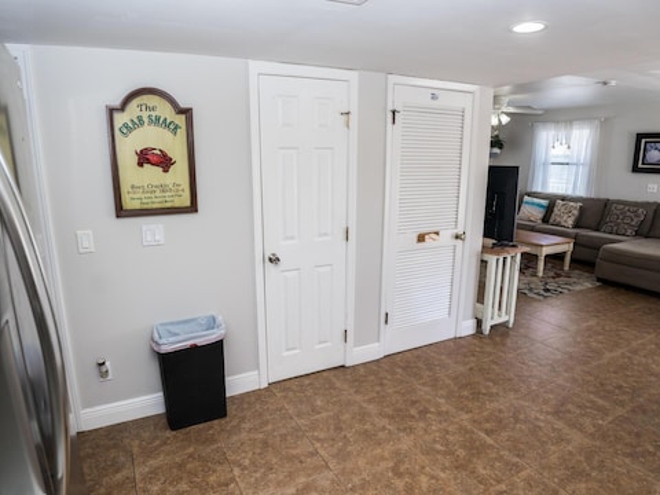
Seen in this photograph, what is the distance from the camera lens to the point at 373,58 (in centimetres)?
238

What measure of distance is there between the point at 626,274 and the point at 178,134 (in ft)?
16.7

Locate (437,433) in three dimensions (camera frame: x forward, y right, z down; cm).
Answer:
(235, 59, 102)

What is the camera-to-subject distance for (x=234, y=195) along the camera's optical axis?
2.43 meters

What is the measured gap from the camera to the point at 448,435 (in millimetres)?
2341

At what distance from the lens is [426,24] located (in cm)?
177

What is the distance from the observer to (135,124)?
2.10 m

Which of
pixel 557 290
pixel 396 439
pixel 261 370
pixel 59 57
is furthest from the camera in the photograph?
pixel 557 290

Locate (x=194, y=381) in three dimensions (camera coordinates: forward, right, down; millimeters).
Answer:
(2298, -755, 744)

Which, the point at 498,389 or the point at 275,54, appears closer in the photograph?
the point at 275,54

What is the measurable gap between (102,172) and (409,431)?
2.15 meters

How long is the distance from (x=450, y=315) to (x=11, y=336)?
325cm

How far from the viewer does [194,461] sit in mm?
2077

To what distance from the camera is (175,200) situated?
2264 millimetres

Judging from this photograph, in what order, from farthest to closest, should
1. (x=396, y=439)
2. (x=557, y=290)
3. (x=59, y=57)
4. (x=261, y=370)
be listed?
(x=557, y=290) > (x=261, y=370) > (x=396, y=439) > (x=59, y=57)

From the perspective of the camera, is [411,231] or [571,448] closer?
[571,448]

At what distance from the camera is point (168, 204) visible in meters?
2.25

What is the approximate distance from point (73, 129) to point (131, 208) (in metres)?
0.46

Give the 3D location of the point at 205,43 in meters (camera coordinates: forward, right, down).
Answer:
(1.98, -0.60, -0.98)

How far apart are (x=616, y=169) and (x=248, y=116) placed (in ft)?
20.2

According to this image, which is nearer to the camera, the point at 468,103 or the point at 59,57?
the point at 59,57

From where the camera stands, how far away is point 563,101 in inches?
233

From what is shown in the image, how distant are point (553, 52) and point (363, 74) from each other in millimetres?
1049
